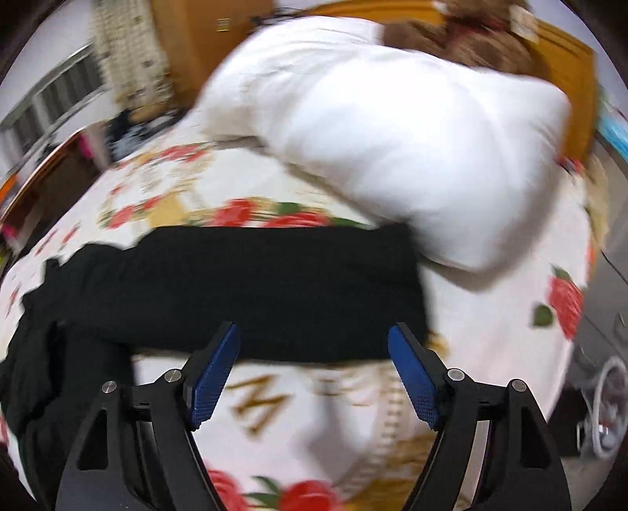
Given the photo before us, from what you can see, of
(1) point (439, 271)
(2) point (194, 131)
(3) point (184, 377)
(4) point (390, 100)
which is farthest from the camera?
(2) point (194, 131)

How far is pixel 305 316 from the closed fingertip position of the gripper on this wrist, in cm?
8.0

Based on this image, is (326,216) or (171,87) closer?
(326,216)

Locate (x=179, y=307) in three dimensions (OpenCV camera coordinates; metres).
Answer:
(-0.141, 0.046, 0.227)

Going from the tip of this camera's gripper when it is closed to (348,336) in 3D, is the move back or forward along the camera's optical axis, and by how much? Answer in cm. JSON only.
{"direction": "forward", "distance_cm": 6.5}

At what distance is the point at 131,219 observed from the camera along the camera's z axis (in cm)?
43.2

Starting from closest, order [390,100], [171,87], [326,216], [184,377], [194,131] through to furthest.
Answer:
[184,377] < [390,100] < [326,216] < [194,131] < [171,87]

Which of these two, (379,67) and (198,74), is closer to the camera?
(379,67)

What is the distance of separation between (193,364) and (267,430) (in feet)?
0.48

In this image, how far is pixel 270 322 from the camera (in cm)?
21.1

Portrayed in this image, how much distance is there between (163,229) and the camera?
0.30 metres

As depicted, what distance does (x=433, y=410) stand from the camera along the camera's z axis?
6.1 cm

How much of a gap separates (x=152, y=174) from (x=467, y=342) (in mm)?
817

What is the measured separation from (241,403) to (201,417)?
0.506ft

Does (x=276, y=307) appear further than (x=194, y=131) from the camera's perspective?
No

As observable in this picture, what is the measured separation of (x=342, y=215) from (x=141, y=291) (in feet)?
0.93

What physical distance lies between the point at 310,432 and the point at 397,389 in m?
0.08

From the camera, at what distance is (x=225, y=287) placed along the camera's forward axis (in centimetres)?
23.5

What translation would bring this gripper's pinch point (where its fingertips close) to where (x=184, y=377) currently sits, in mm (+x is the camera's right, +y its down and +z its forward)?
(-45, 2, -61)

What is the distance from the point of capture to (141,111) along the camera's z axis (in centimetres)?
102.5

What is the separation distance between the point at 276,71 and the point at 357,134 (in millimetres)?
187

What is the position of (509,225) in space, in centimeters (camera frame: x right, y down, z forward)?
(18.7, -3.7, 17.1)

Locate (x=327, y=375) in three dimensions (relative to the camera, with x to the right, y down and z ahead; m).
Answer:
(0.013, 0.098, 0.199)

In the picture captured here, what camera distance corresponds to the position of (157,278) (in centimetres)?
24.7

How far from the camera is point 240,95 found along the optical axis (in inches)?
12.77

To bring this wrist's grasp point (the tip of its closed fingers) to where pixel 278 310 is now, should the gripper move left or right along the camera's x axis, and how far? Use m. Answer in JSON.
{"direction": "left", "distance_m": 0.032}

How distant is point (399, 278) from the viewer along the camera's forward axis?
20.0 cm
